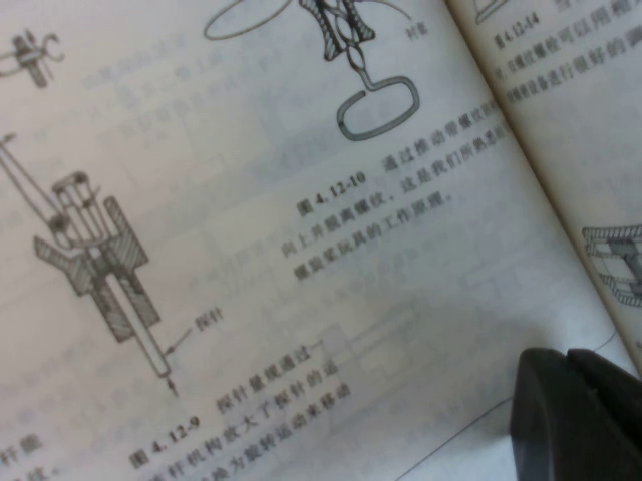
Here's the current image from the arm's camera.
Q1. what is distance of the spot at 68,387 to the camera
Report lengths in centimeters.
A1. Roughly 9.9 cm.

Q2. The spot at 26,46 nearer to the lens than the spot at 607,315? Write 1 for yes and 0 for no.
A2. 1

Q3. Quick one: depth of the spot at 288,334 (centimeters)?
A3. Roughly 10.8 cm.

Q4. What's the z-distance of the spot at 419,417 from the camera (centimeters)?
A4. Roughly 11.4 cm.

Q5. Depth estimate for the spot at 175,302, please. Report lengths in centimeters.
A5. Roughly 10.3 cm.

